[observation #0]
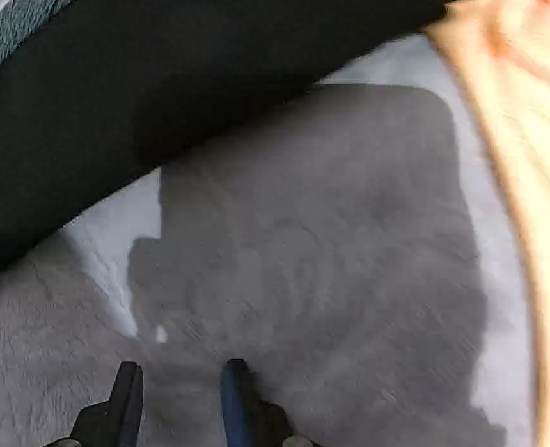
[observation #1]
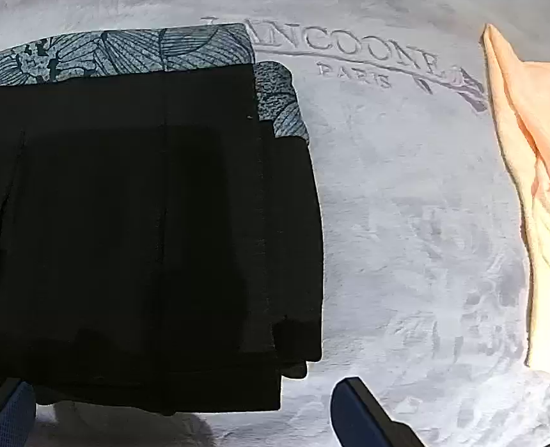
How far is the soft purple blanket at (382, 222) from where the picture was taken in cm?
22.9
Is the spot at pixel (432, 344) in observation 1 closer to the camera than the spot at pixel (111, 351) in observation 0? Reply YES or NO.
NO
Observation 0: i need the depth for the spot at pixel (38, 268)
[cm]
13.6
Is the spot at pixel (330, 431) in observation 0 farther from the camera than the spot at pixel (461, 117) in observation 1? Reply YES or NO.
NO
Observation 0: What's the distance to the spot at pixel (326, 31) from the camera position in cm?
11.1
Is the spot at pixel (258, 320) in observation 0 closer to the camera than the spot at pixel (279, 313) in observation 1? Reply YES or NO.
YES
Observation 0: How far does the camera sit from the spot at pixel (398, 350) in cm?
9.6
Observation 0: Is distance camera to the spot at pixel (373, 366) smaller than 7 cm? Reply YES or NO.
NO
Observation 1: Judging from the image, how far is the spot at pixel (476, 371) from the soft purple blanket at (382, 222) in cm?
11.5
